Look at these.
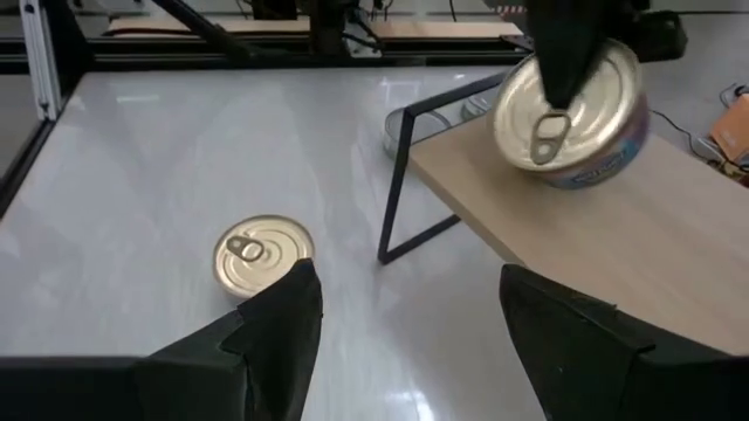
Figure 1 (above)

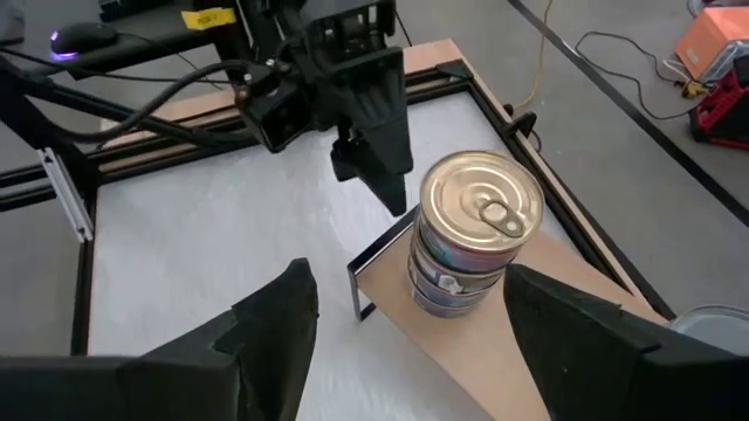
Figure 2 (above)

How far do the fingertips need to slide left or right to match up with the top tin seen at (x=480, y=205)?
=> Right by 5.4 cm.
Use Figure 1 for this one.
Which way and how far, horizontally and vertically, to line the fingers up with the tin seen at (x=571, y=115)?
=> Right by 10.4 cm / up by 3.1 cm.
